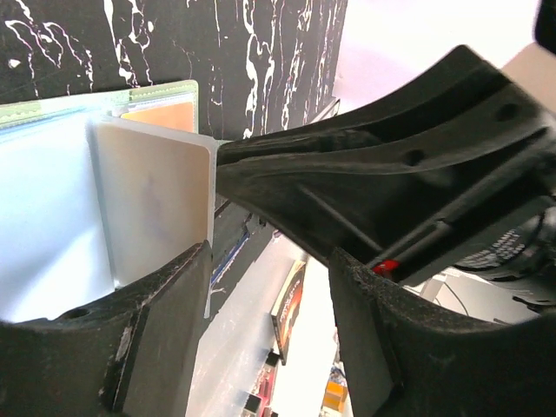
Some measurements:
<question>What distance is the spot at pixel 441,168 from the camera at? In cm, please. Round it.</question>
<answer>Depth: 13 centimeters.</answer>
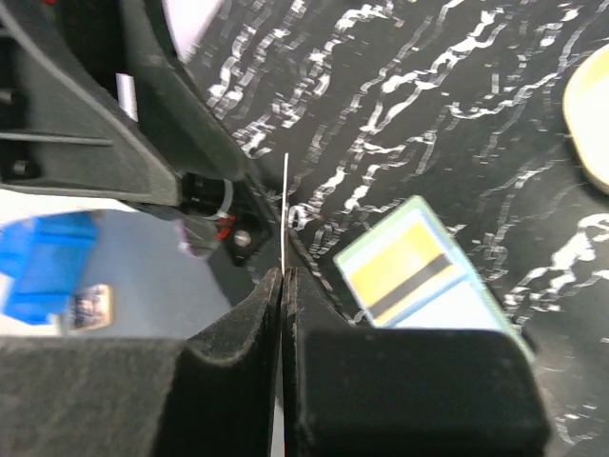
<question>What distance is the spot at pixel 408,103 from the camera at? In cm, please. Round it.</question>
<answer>Depth: 36 centimeters.</answer>
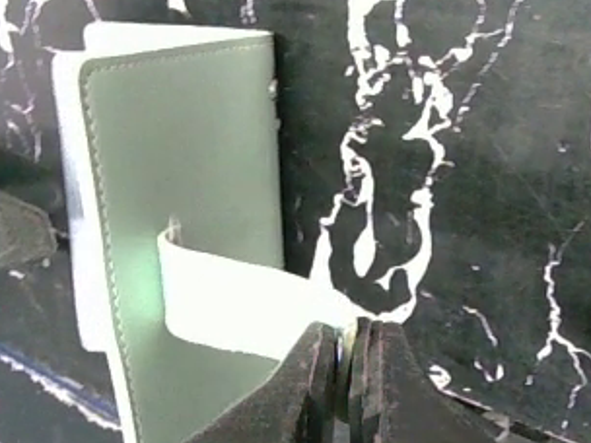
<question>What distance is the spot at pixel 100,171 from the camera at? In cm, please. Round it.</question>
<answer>Depth: 17 centimeters.</answer>
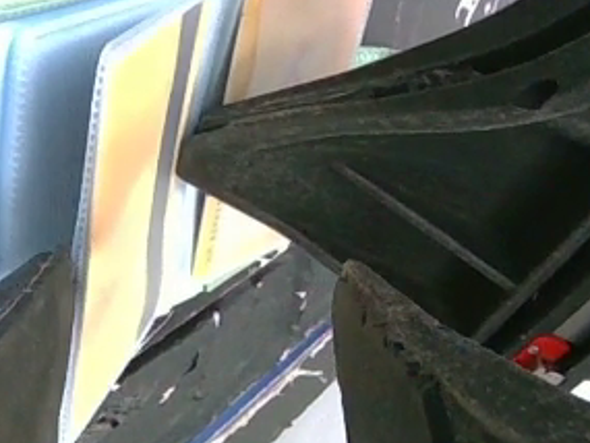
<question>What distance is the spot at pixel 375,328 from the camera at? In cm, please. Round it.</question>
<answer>Depth: 11 centimeters.</answer>
